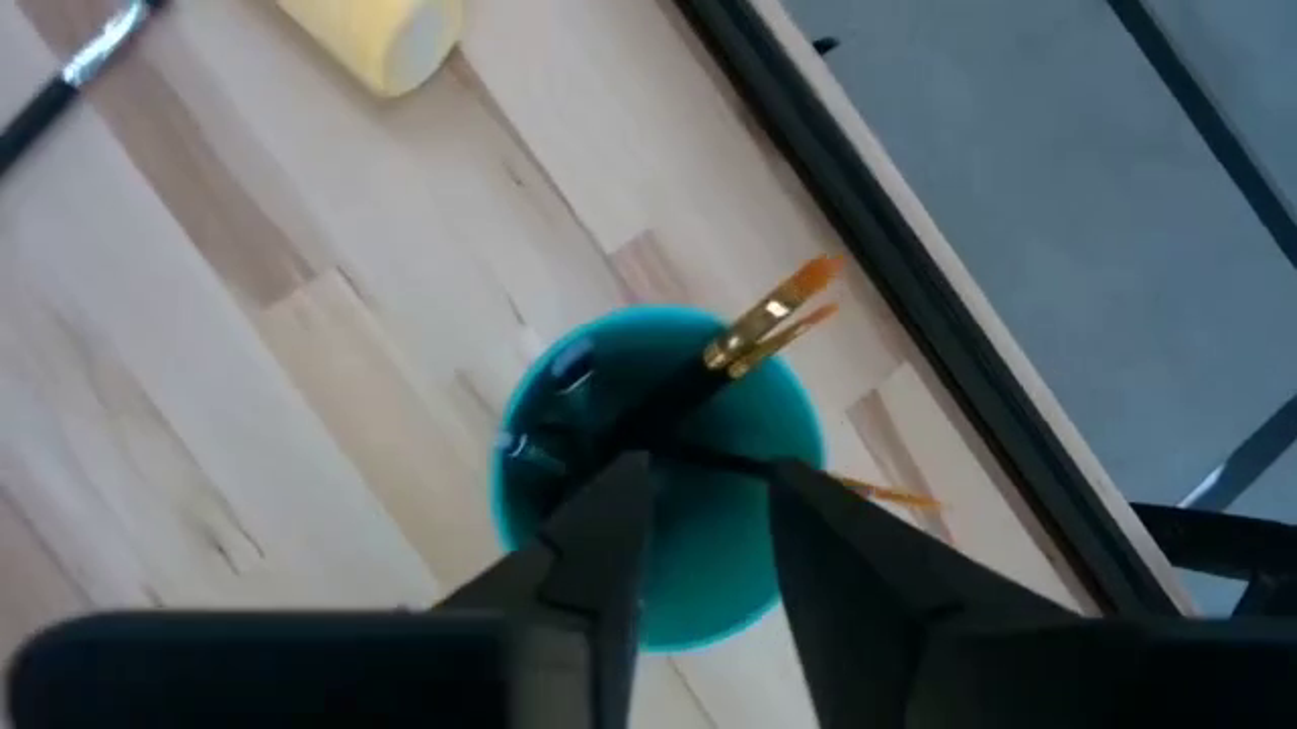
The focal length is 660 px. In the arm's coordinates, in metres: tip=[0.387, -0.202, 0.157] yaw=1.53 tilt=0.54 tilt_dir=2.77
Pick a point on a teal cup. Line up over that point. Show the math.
Teal cup: pixel (679, 487)
Going straight down, the gripper lands at: (599, 470)
Error right in the image ≈ 0.014 m
Error up in the image ≈ -0.004 m
Image right, in the arm's axes = (cos(yaw), sin(yaw)) = (cos(1.53), sin(1.53)) = (0.041, 0.999)
Image up, in the arm's axes = (-sin(yaw), cos(yaw)) = (-0.999, 0.041)
Move = error right × image right + error up × image up = 0.014 × (0.041, 0.999) + (-0.004) × (-0.999, 0.041) = (0.005, 0.014) m
New position = tip + move = (0.387, -0.202) + (0.005, 0.014) = (0.392, -0.188) m
Length of the move = √(0.005² + 0.014²) = 0.015 m
Lined up before moving (within 0.02 m)? 0.015 < 0.02, so yes
